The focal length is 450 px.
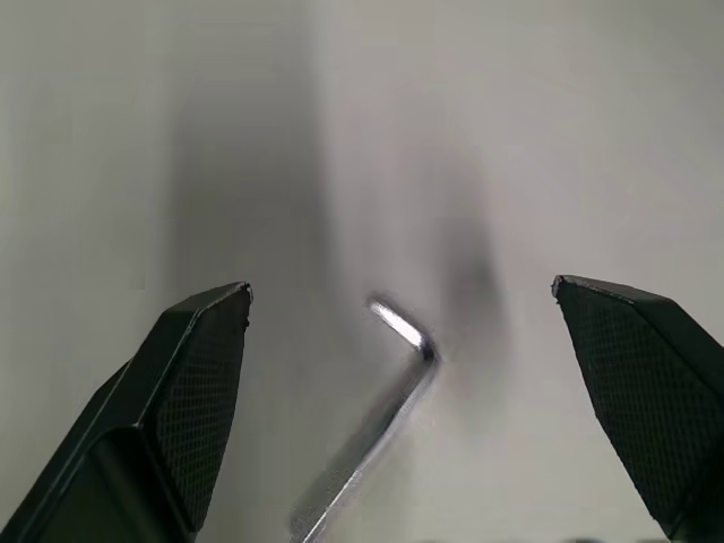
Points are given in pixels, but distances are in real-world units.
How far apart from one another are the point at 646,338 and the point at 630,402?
0.039ft

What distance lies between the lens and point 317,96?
155 mm

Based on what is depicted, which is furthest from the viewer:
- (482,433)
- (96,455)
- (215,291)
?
(482,433)

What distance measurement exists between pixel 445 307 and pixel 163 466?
0.312 feet

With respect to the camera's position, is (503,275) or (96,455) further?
(503,275)

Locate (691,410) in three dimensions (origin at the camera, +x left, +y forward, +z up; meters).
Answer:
(-0.046, 0.061, -0.019)

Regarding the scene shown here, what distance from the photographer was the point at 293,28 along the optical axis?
161 millimetres

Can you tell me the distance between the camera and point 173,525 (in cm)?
6.2

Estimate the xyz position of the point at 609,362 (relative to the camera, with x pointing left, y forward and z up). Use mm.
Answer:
(-45, 80, -16)

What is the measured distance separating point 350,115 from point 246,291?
0.083 meters

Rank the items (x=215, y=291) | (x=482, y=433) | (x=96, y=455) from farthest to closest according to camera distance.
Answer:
(x=482, y=433) → (x=215, y=291) → (x=96, y=455)

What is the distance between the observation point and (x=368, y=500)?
0.122 metres

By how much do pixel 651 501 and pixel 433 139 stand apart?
0.117m

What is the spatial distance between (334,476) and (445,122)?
0.386 feet

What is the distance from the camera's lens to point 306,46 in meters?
0.160

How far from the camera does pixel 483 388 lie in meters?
0.129

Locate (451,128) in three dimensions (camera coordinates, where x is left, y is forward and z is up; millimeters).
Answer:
(-32, 152, 49)

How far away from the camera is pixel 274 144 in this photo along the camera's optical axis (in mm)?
150

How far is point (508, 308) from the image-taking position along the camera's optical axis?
0.444 ft

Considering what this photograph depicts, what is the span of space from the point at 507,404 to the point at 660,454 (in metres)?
0.061

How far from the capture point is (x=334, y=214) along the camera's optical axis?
144mm

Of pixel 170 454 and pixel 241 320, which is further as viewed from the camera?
pixel 241 320
